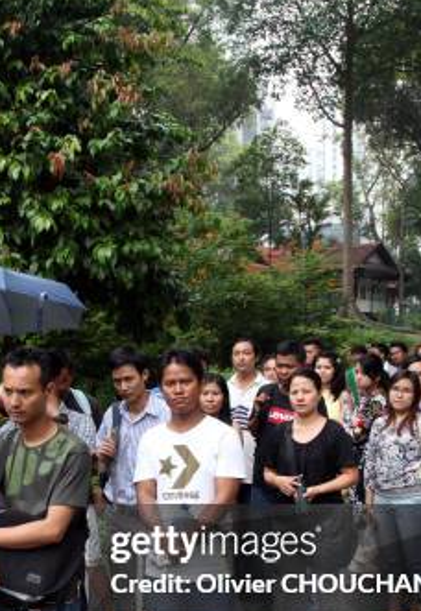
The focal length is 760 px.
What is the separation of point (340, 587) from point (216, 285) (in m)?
9.35

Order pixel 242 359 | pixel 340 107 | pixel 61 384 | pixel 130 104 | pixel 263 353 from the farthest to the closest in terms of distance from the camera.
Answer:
1. pixel 340 107
2. pixel 263 353
3. pixel 130 104
4. pixel 242 359
5. pixel 61 384

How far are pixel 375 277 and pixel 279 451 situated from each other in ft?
145

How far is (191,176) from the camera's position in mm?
8262

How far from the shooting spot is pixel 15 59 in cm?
778

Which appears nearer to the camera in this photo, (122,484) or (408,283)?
(122,484)

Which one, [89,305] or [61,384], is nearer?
[61,384]

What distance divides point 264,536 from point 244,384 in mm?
1390

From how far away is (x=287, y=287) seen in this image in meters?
14.3

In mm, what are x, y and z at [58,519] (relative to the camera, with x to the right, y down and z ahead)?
(-544, 766, 2635)

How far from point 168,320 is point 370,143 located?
97.5ft

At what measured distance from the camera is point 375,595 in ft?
16.3

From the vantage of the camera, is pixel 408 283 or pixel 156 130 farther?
pixel 408 283

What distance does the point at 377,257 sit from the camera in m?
48.0

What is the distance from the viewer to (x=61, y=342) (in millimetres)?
9305

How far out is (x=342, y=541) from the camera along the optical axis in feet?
14.0

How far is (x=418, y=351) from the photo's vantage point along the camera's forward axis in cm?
848

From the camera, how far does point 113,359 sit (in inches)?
163

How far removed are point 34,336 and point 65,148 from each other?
261 cm

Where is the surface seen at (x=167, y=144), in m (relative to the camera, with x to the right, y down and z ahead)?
(-0.55, -2.00, 9.70)

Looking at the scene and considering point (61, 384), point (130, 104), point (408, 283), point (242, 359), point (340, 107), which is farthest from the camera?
point (408, 283)

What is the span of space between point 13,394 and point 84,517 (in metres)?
0.54

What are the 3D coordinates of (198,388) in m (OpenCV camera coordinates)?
(-0.05, 0.37, 3.35)
